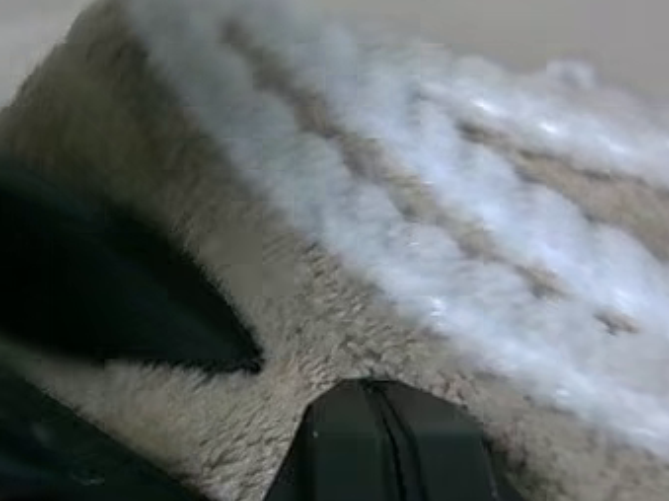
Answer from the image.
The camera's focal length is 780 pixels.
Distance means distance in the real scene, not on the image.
The spot at (484, 255) lies at a distance from the spot at (557, 194) of about 1.3 centimeters.
The spot at (133, 6) lies at a distance from the spot at (208, 184) of about 4.3 centimeters.
The spot at (415, 427) lies at a distance from the spot at (16, 117) of about 9.8 centimeters.
